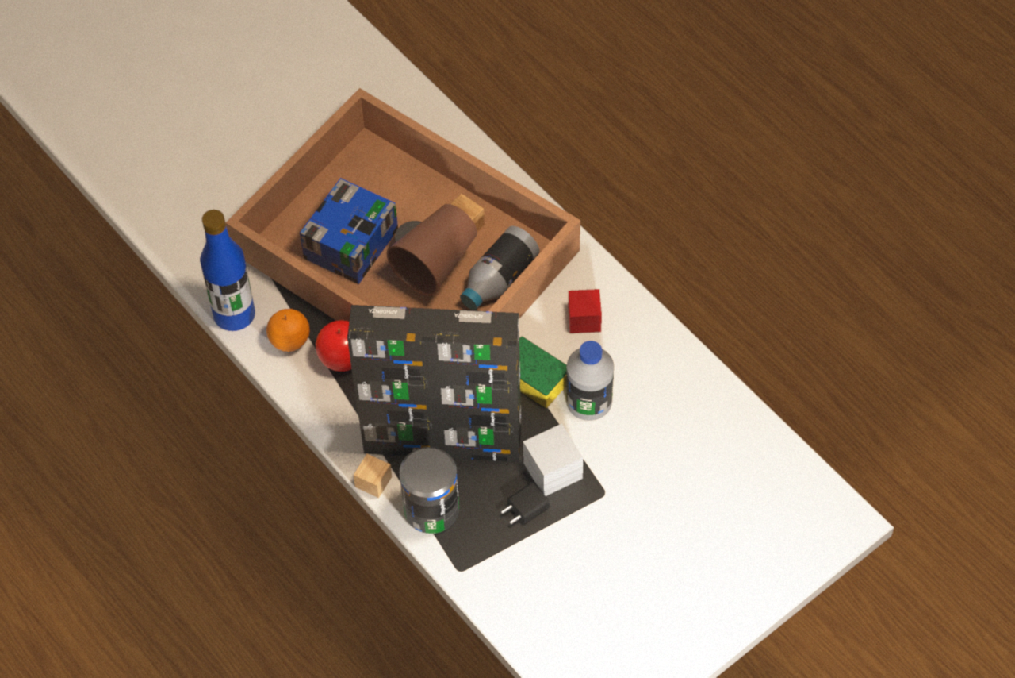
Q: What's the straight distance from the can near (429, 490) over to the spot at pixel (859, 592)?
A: approximately 1.21 meters
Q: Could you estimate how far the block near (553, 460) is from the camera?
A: approximately 2.89 meters
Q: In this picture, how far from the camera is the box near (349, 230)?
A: approximately 3.08 meters
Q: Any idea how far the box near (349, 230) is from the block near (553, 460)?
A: approximately 0.46 meters
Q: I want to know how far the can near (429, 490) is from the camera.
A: approximately 2.81 meters
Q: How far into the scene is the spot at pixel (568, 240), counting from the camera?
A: approximately 3.07 meters
